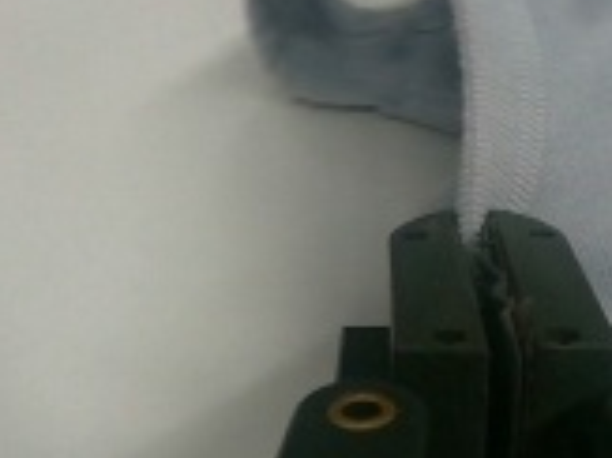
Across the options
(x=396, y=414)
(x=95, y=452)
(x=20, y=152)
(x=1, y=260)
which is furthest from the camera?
(x=20, y=152)

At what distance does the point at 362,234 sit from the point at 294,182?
0.96 inches

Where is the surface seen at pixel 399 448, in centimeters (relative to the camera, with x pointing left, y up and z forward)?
(-0.8, -1.9, 6.9)

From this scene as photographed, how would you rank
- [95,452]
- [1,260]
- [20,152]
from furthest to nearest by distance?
1. [20,152]
2. [1,260]
3. [95,452]

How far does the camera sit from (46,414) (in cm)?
18.2

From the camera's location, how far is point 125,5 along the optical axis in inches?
10.19

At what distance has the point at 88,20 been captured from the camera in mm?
256

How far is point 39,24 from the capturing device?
10.04 inches

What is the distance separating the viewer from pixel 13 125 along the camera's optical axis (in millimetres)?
232

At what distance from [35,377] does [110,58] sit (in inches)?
3.97

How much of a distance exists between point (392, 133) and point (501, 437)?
147mm

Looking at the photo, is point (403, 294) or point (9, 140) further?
point (9, 140)

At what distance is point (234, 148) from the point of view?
22.4 cm

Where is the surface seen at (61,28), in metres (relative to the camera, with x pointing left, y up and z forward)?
(0.072, 0.060, 0.254)

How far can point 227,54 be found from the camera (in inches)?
9.64

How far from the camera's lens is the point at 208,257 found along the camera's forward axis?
20.4 cm

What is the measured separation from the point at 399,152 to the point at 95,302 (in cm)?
8.7

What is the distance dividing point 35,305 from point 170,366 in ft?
0.121

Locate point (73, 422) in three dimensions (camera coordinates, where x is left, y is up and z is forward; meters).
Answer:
(0.050, -0.042, 0.181)

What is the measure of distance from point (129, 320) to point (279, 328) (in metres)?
0.035

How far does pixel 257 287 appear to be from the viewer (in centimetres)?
19.8

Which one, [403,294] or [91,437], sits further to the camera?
[91,437]

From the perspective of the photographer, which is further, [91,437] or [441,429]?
[91,437]
